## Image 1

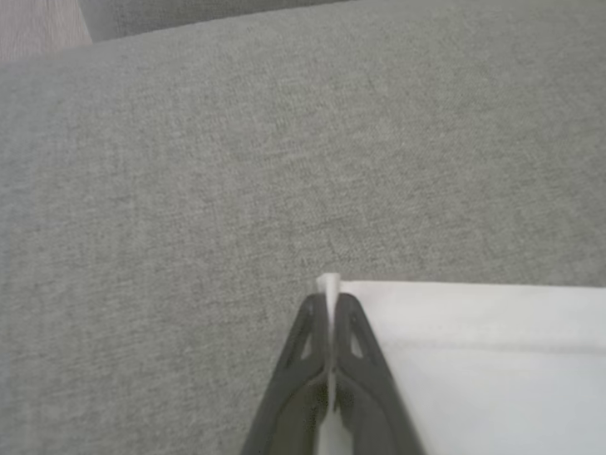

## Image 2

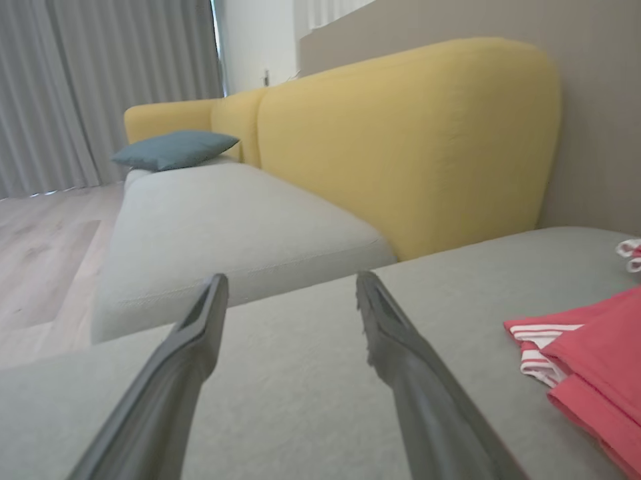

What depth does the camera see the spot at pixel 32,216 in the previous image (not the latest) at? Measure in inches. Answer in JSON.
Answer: {"answer_in": 4.8}
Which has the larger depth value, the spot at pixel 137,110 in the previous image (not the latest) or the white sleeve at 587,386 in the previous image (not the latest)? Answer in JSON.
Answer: {"answer": "spot at pixel 137,110 in the previous image (not the latest)"}
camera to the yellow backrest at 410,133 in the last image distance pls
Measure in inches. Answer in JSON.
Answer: {"answer_in": 24.9}
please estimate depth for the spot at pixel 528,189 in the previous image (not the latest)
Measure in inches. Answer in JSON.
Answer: {"answer_in": 4.7}
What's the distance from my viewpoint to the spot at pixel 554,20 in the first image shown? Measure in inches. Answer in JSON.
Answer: {"answer_in": 6.1}
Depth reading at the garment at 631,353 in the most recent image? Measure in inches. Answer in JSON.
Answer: {"answer_in": 8.4}
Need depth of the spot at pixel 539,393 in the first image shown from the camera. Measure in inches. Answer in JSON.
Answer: {"answer_in": 3.5}
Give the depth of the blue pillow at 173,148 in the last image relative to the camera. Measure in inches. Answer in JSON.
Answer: {"answer_in": 58.5}
